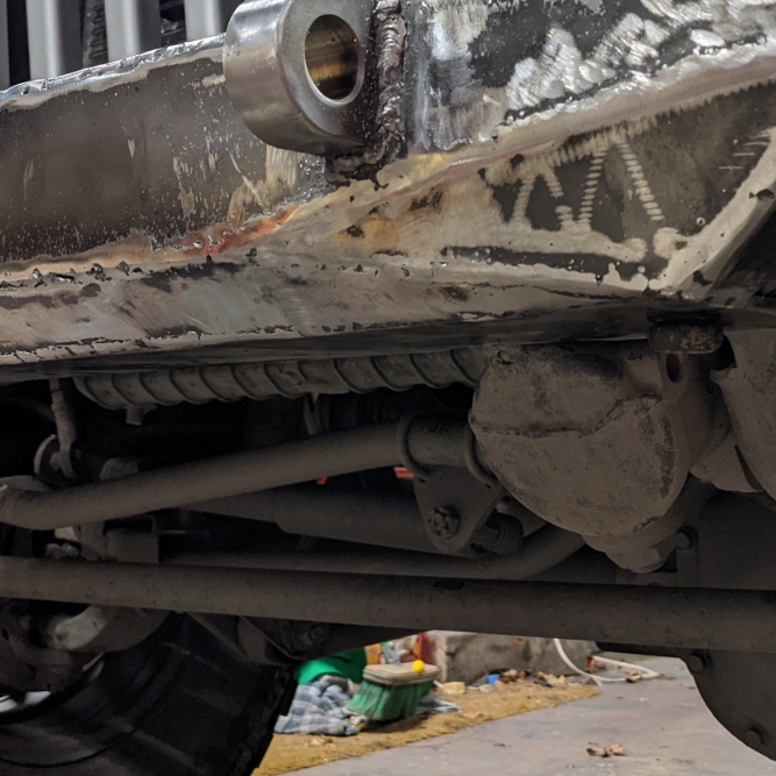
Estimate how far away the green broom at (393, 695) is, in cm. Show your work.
Endpoints: (348, 708), (439, 668)
Actual size ≈ 28.2 cm
Apparent size = sqrt((439 - 348)^2 + (708 - 668)^2) = 99 px
Focal length ≈ 1450 px
Depth = focal length * actual size / apparent size = 1450 * 28.2 / 99 = 413.0 cm
